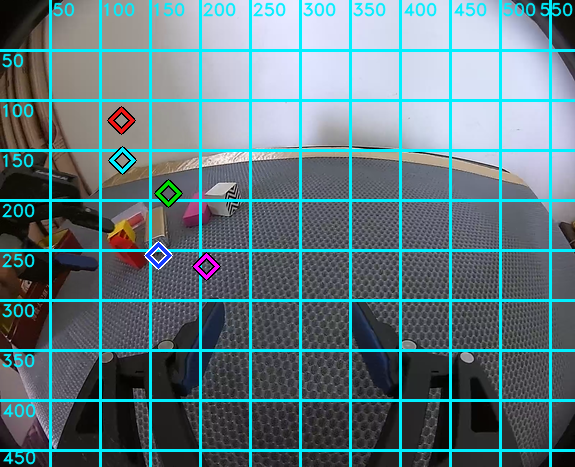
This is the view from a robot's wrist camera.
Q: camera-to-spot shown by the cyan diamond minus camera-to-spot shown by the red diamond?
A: 109 mm
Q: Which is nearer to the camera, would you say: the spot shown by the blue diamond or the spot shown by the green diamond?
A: The spot shown by the blue diamond
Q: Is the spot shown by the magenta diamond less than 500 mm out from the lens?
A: Yes
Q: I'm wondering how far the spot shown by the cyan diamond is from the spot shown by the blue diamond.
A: 534 mm
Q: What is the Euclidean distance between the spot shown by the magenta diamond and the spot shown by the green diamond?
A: 264 mm
